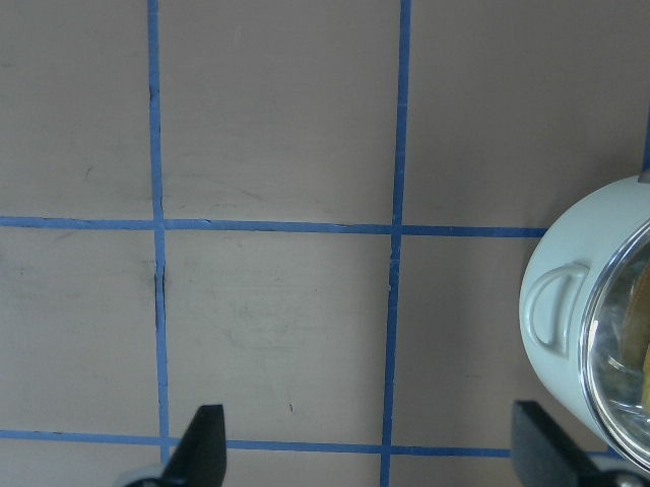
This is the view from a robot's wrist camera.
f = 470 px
1. In a straight line, how far is the lid from the fingertips, in centimetres? Just the number.
27.3
